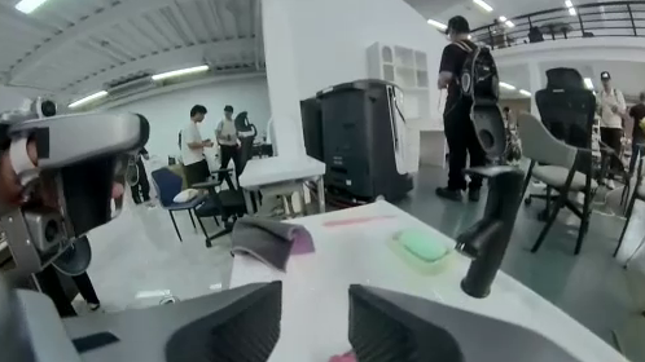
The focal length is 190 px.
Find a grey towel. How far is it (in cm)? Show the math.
Position in the image: (267, 239)
Opposite edges: (232, 238), (313, 250)
Size in the image = √((313 - 232)² + (250 - 238)²) = 82 px
Actual size ≈ 16.1 cm
Distance = focal length · actual size / size in the image = 190 · 16.1 / 82 = 37.3 cm
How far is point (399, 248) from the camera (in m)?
0.334
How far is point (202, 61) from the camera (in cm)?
295.2
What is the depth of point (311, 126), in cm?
193.6
